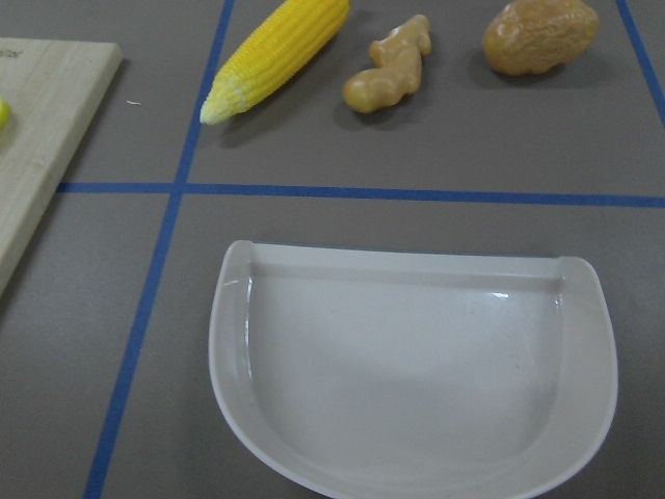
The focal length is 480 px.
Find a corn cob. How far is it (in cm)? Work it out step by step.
Position in the image: (301, 26)
Edge pixels: (249, 35), (291, 77)
Apparent span = sqrt((291 - 249)^2 + (77 - 35)^2) = 59 px
True span ≈ 4.7 cm
Distance from the camera = focal length * true span / apparent span = 480 * 4.7 / 59 = 38.2 cm
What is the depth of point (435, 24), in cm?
46.6
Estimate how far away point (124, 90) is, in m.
0.432
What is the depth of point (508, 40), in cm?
39.2
